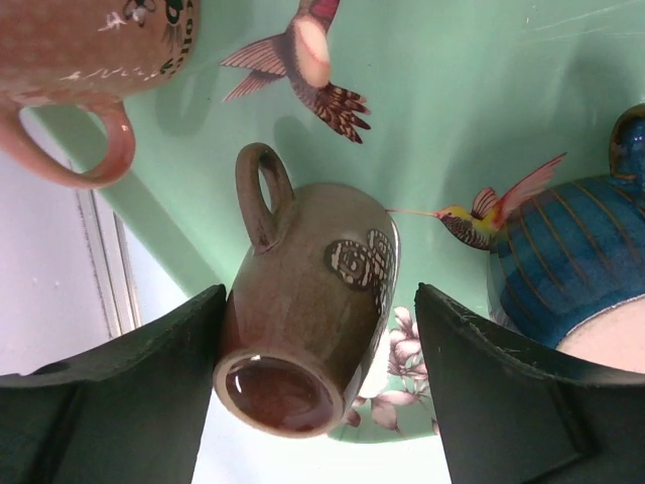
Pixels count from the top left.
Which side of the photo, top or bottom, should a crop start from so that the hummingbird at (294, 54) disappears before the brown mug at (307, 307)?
top

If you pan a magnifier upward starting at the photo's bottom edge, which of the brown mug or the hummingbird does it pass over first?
the brown mug

